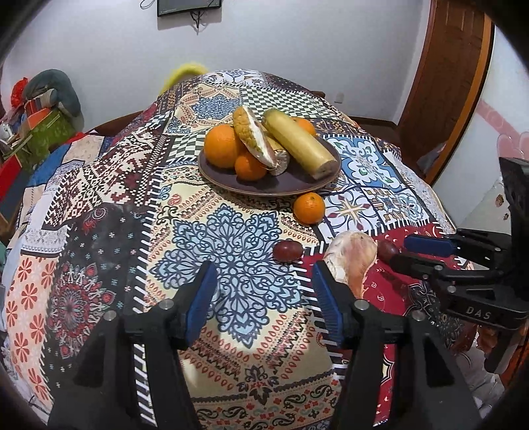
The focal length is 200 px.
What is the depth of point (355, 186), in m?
0.25
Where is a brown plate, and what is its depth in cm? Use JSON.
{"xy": [294, 181], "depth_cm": 24.4}
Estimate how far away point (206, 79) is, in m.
0.47
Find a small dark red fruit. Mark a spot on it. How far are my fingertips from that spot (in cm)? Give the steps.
Where the fingertips would meet: at (264, 266), depth ≈ 13.1 cm
Small dark red fruit: at (287, 251), depth ≈ 17.1 cm
Ahead = object depth - fingertip depth = 17.1 - 13.1 = 4.0 cm
Right of the fingertips ≈ 1.9 cm
Down from the fingertips ≈ -0.2 cm
Distance = sqrt(ahead^2 + right^2 + down^2) = sqrt(4.0^2 + 1.9^2 + (-0.2)^2) = 4.4 cm
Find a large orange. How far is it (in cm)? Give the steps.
Position in the image: (309, 206)
Opposite edges: (292, 212), (324, 205)
Apparent size = sqrt((324 - 292)^2 + (212 - 205)^2) = 33 px
Actual size ≈ 3.3 cm
Distance from the camera = focal length * actual size / apparent size = 200 * 3.3 / 33 = 20.0 cm
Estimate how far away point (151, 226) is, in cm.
18.4
